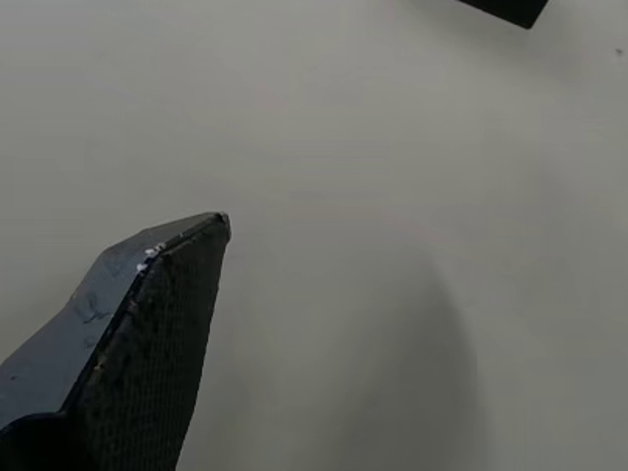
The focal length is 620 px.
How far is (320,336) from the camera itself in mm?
115

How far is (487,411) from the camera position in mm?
116

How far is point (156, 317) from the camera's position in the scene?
7.6 centimetres

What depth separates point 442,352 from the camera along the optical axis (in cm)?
12.1

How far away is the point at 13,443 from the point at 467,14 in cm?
17.0

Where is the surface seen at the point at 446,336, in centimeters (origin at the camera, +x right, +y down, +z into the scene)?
(2.7, 2.0, 12.3)

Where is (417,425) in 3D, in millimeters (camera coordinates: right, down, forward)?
(19, 34, 112)

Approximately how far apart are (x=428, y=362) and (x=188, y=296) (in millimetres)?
54

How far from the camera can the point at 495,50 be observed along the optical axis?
17.9cm

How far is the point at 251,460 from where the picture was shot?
3.87 inches

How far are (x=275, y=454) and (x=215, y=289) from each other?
28mm

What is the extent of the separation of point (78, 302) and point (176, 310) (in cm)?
1.3

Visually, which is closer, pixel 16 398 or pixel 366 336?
pixel 16 398

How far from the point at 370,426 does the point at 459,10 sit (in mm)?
134

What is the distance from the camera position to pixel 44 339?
0.224 feet

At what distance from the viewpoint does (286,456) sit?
10.1 cm

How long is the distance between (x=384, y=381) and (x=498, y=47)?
0.12 metres

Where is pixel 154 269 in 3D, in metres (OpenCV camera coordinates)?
(-0.019, 0.004, 0.077)

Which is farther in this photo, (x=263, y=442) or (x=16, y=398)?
(x=263, y=442)

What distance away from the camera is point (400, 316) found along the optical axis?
0.12 metres
